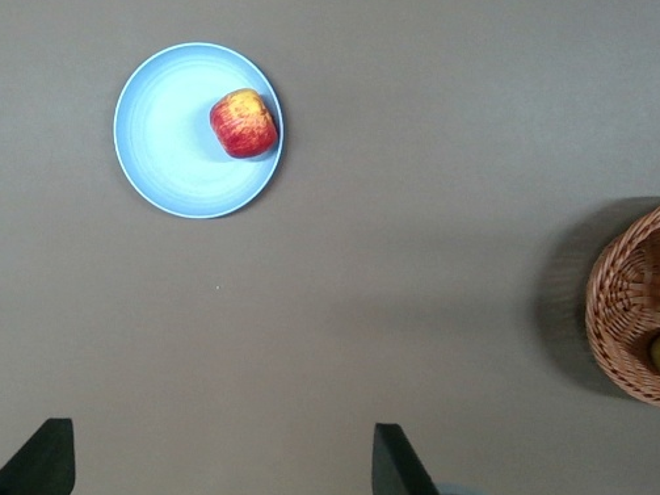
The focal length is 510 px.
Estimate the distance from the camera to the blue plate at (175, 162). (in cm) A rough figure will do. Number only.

62

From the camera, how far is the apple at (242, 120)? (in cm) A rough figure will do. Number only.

53

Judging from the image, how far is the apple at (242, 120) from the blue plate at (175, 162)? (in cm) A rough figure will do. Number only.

12

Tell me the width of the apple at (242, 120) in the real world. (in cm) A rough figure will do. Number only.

6

